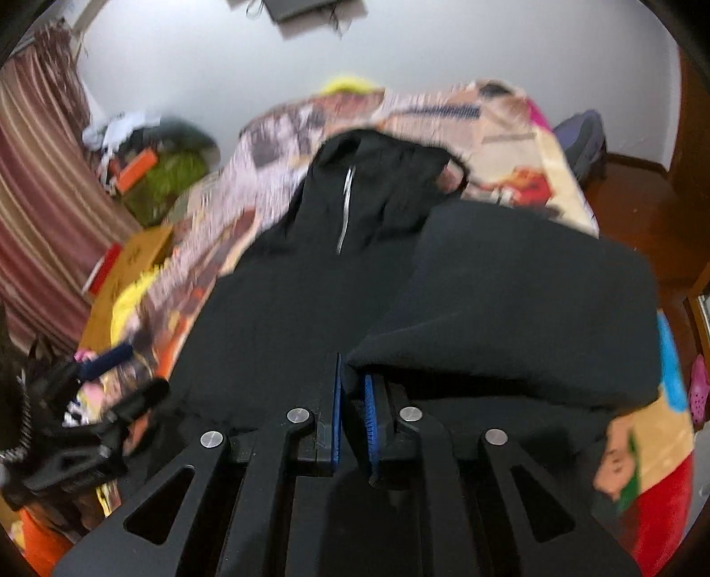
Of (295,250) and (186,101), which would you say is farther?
(186,101)

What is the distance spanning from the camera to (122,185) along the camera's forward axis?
0.985 meters

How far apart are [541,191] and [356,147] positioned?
311 millimetres

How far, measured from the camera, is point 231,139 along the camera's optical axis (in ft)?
4.468

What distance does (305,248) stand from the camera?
12.20 inches

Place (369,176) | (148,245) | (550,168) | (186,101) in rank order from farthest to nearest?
(186,101), (148,245), (550,168), (369,176)

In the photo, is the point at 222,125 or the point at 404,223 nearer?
the point at 404,223

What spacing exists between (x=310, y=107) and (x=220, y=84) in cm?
101.0

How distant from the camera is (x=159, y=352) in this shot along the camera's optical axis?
1.295ft

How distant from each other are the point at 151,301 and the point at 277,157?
1.300ft

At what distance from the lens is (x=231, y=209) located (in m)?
0.528

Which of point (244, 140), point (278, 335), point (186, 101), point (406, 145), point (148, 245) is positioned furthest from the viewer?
point (186, 101)

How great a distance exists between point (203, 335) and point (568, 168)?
725 mm

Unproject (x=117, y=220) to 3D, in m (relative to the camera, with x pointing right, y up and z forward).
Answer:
(-1.465, 0.438, 1.199)

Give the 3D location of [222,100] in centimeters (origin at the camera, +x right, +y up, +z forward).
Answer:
(-72.3, 105.0, 114.3)

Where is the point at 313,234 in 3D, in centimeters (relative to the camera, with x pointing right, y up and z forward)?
(-4.7, 6.1, 30.6)

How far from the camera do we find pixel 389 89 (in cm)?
107.6

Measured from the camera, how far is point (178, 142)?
1.170m

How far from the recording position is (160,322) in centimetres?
44.1

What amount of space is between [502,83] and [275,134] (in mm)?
577

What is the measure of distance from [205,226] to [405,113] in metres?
0.520

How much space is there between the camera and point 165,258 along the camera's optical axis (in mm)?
700

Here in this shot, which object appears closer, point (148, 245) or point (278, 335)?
point (278, 335)
